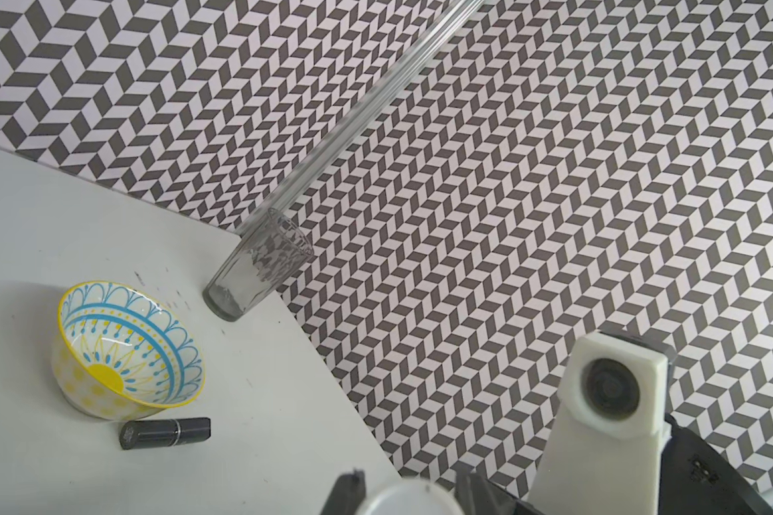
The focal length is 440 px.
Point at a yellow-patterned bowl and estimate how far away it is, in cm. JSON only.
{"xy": [127, 356], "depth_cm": 39.3}
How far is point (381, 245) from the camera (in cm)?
81.9
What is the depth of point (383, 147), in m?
0.859
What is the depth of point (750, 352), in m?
0.630
